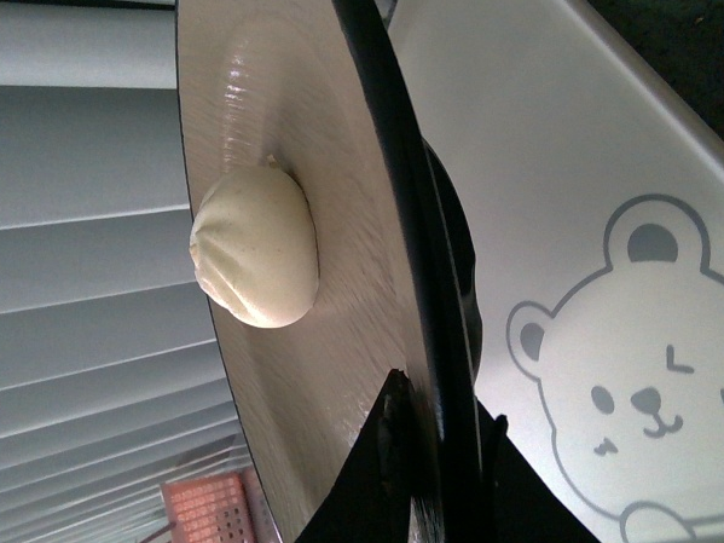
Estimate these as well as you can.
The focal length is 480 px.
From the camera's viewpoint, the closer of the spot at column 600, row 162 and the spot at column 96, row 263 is the spot at column 600, row 162.
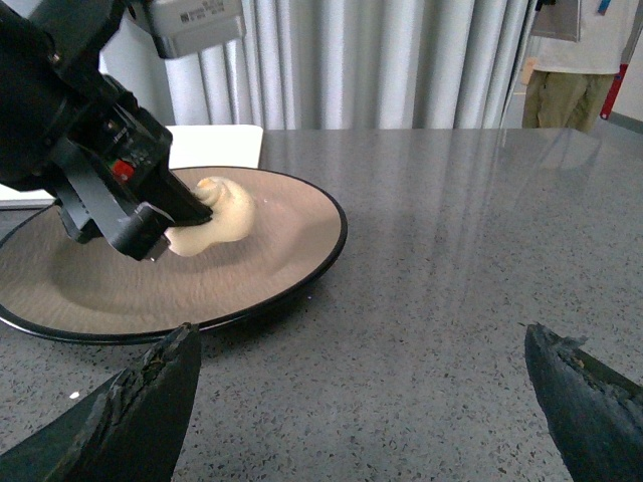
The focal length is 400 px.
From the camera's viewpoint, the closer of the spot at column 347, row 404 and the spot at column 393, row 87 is the spot at column 347, row 404.
